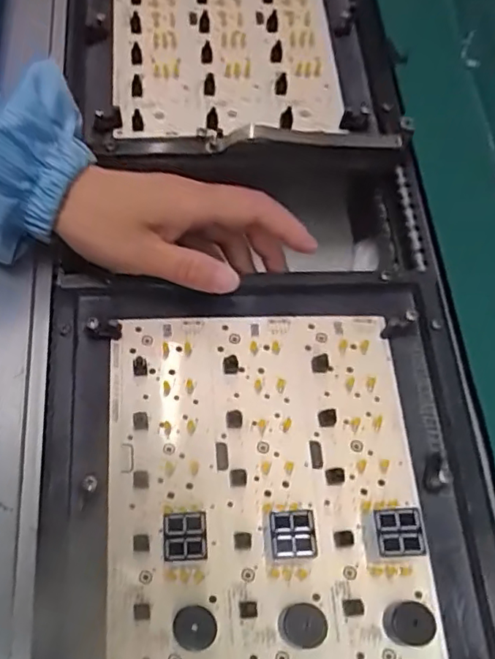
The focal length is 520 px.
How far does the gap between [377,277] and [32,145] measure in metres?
0.21

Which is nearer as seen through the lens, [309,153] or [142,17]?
[309,153]

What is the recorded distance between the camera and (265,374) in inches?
12.46

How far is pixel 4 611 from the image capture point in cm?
22.1

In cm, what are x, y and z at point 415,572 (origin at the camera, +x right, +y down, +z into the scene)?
(8.6, 12.8, 26.3)

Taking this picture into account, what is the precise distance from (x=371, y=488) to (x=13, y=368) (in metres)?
0.21

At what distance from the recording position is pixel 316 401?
31.3 centimetres

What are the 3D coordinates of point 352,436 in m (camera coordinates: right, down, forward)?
(0.058, 0.065, 0.304)

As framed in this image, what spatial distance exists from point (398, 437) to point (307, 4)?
363 mm

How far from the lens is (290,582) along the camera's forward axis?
25.2 cm

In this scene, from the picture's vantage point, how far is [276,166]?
16.70 inches

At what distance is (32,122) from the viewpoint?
0.28m

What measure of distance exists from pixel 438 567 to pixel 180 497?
0.14 m

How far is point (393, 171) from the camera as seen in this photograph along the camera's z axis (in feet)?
1.40

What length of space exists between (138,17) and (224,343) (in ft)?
0.91

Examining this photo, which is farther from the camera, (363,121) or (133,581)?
(363,121)

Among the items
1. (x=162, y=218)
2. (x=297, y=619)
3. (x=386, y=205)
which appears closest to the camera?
(x=297, y=619)

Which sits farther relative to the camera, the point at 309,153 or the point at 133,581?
the point at 309,153

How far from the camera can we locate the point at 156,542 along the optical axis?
0.828 feet

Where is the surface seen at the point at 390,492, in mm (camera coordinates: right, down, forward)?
(77, 94, 289)

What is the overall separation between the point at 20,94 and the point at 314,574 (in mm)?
283

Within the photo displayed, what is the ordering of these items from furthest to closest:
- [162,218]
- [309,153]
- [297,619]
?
[309,153]
[162,218]
[297,619]

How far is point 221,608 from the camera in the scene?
24.0 cm
